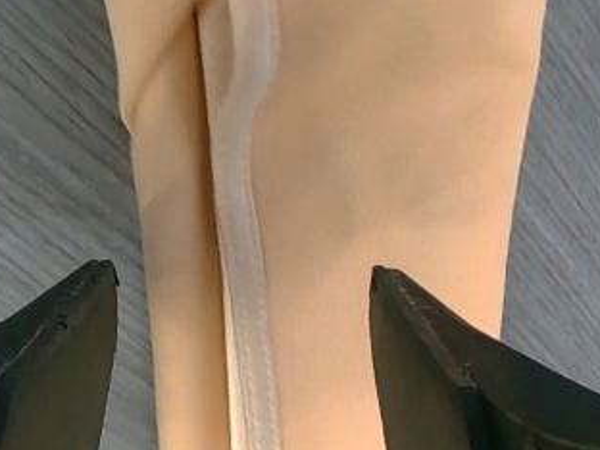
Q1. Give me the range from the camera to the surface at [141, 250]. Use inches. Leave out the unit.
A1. 6.6

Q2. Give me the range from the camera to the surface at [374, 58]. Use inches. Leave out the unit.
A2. 5.5

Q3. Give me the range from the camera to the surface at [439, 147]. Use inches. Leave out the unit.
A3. 6.1

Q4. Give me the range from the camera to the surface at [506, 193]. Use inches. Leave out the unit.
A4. 6.6

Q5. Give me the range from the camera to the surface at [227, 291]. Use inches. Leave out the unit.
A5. 6.2

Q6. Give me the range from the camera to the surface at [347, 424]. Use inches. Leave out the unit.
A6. 7.3

